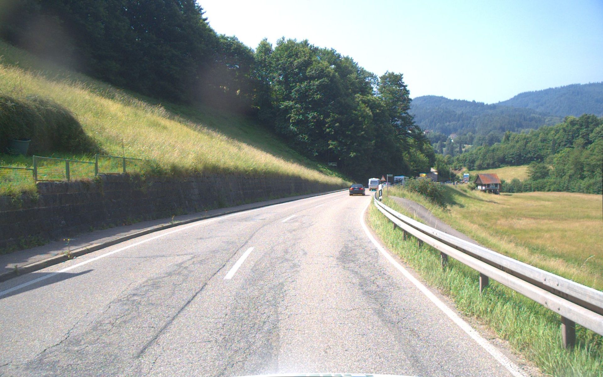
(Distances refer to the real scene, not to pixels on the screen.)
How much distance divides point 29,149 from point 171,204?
20.1 feet

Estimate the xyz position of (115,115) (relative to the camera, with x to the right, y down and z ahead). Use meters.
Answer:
(-11.83, -4.15, 31.45)

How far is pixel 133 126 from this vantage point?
1204 inches

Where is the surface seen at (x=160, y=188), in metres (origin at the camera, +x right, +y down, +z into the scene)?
(-6.31, 0.11, 21.96)

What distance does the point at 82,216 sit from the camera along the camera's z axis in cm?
1488

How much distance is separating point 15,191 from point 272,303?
25.7 ft

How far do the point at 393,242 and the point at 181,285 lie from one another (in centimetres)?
628

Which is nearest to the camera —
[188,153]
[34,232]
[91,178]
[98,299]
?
[98,299]

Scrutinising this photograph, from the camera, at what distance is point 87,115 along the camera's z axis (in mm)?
24112

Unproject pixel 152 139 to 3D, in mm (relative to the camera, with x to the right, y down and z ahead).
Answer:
(-8417, -2412, 27776)

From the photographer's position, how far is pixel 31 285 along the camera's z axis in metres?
7.94

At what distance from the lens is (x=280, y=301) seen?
22.1 ft

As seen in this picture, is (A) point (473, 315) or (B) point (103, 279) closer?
(A) point (473, 315)

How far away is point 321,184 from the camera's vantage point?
77.9m

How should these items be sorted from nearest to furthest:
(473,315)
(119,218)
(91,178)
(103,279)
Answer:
(473,315) → (103,279) → (91,178) → (119,218)

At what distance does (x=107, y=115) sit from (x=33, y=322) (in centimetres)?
2604

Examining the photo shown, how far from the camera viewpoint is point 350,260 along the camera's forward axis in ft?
33.3

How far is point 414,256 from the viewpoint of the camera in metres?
9.86

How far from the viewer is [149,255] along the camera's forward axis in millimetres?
11109

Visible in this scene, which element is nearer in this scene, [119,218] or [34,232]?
[34,232]

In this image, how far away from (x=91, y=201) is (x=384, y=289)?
11.5m

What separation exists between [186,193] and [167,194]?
2338 mm

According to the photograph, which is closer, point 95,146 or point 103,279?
point 103,279
